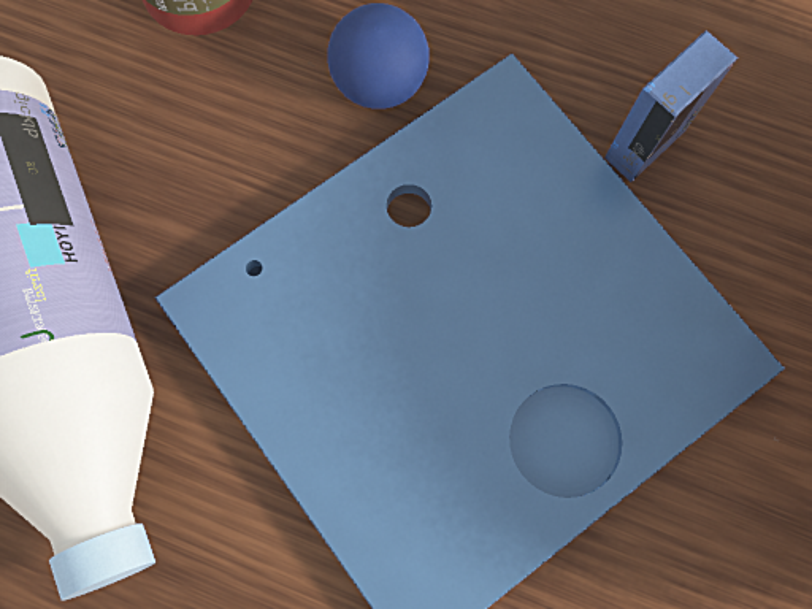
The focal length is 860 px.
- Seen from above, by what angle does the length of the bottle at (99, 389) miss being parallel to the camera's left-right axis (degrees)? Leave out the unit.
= 67
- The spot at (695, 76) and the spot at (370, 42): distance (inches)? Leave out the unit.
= 5
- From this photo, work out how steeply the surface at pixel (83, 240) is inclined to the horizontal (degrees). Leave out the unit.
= 70
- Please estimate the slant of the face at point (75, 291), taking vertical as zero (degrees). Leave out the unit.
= 40
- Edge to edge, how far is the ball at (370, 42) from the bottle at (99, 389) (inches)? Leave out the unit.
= 4
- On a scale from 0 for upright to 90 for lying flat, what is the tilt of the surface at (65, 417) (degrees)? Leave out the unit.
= 54
